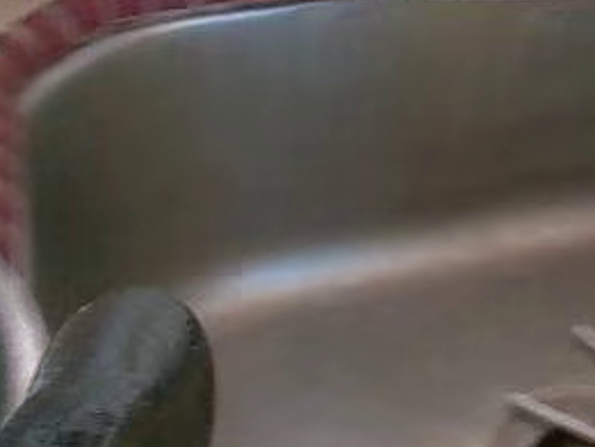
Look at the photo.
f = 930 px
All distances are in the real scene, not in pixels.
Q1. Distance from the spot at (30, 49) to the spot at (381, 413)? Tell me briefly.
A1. I'd say 20.4 cm.

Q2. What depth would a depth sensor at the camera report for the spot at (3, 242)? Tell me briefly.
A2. Estimated at 25.8 cm.

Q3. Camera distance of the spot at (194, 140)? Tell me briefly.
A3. 39.7 cm or so.

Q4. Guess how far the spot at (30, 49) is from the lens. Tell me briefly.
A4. Estimated at 35.3 cm.

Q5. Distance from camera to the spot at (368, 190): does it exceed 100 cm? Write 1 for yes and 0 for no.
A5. 0

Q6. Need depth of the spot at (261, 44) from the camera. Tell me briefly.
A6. Looks like 39.2 cm.

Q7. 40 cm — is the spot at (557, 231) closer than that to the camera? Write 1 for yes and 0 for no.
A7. 0

